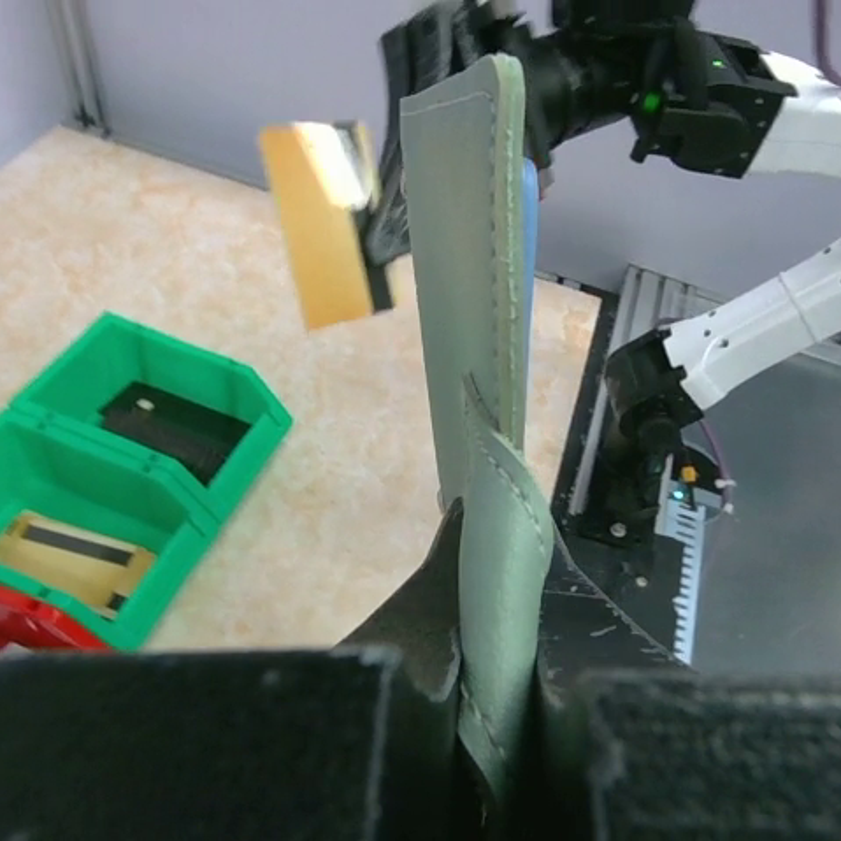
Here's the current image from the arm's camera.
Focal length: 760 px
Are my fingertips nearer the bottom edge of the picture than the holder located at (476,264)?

Yep

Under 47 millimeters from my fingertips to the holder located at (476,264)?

Nope

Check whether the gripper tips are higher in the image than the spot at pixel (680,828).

Yep

